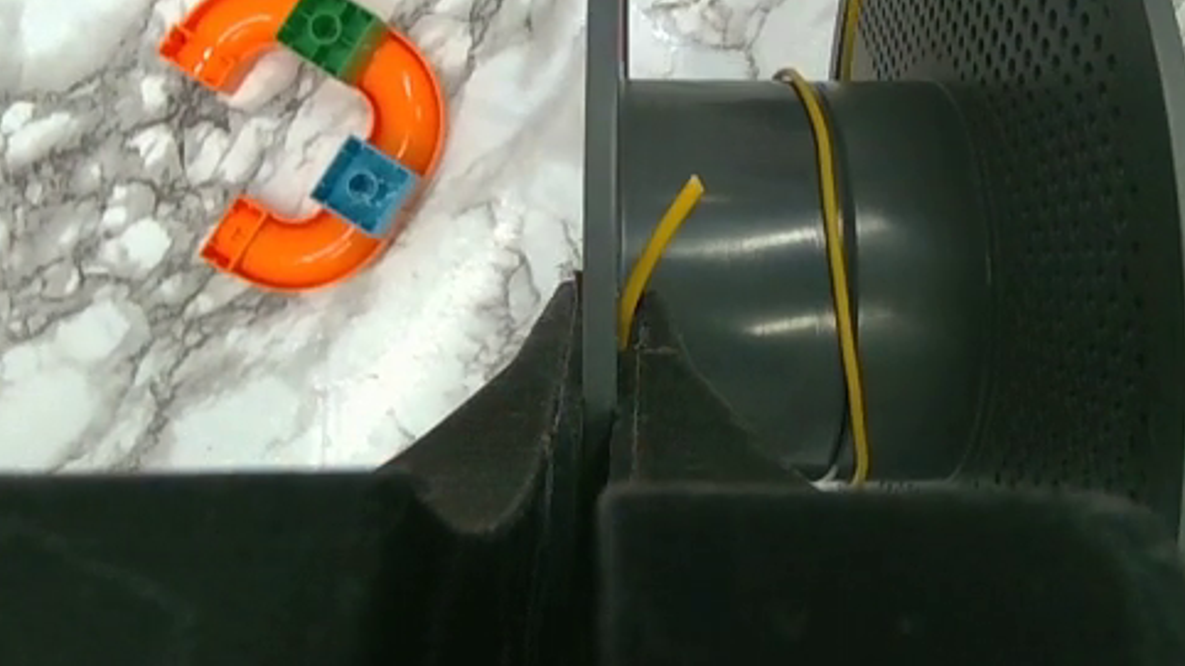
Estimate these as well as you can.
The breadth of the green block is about 3.7 centimeters.
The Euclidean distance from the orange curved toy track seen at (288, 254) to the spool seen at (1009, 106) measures 34.5 centimeters.
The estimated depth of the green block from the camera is 40.6 centimeters.
